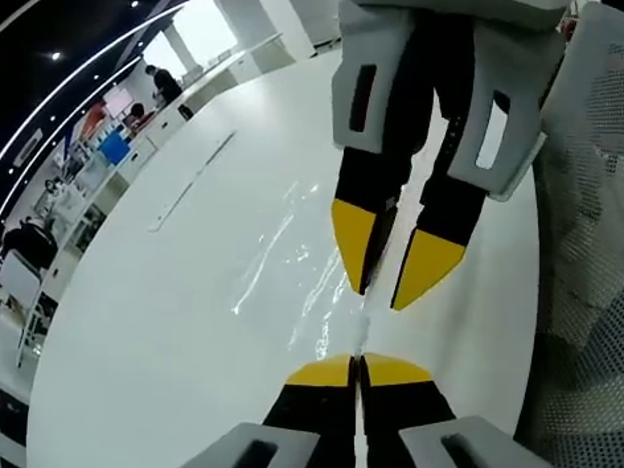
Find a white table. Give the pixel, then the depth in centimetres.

(x=172, y=343), 28.8 centimeters

